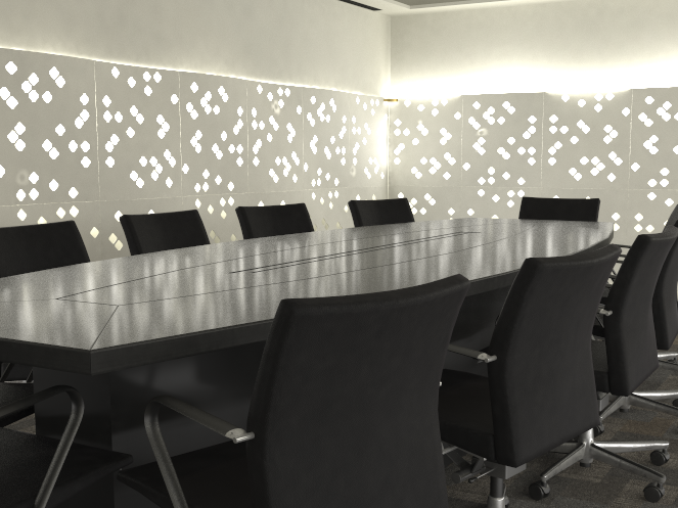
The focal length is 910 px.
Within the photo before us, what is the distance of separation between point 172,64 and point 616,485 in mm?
3225

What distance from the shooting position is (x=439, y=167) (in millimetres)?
6815

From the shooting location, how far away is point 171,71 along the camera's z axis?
186 inches

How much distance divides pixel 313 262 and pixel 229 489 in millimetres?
1163

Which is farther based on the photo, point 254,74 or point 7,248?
point 254,74

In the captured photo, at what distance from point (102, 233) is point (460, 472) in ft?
9.07

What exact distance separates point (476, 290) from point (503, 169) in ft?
14.1

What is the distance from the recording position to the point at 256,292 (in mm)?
2037

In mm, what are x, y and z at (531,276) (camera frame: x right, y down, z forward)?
(388, 46, 1824)

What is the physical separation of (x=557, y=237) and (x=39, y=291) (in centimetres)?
207

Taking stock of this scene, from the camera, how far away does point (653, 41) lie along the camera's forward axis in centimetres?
596

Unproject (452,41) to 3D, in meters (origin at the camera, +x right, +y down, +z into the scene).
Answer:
(0.83, -1.55, 6.67)

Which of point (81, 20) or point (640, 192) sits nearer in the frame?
point (81, 20)

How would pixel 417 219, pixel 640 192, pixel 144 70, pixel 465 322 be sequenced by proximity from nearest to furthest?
1. pixel 465 322
2. pixel 144 70
3. pixel 640 192
4. pixel 417 219

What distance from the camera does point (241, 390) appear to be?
207 centimetres

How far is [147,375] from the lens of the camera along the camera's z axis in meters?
1.88

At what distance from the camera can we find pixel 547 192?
6.26 m

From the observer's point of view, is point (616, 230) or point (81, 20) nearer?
point (81, 20)

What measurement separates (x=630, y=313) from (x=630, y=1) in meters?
4.13

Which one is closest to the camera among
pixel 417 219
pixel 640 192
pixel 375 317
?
pixel 375 317

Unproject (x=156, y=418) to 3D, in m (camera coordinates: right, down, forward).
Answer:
(-0.31, 0.28, 1.53)

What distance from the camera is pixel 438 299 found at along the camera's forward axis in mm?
1480

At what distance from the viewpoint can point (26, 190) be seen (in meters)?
3.97
